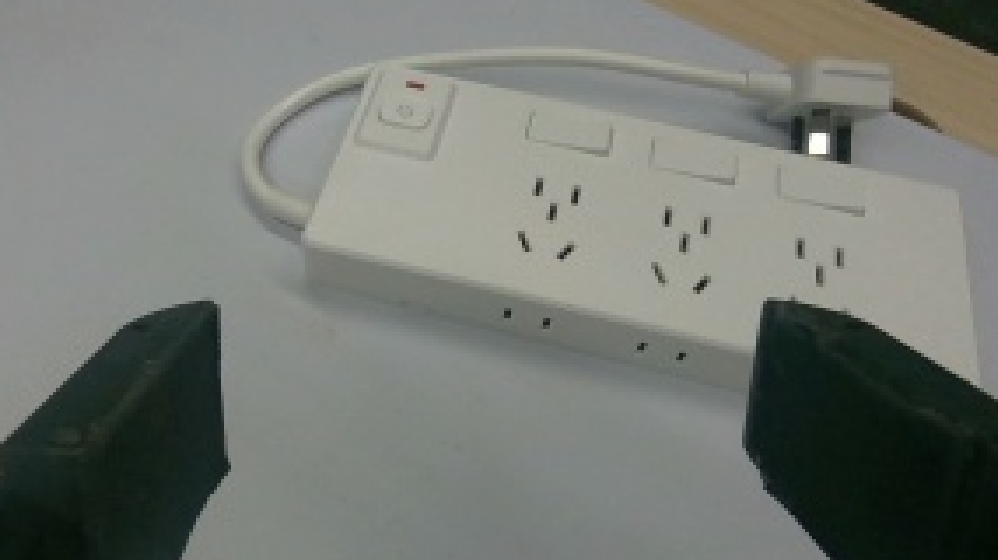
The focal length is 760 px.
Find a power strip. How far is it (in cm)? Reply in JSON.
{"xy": [590, 229], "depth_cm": 25.0}
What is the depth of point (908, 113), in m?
0.345
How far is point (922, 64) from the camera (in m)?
0.365
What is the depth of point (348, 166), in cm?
25.9
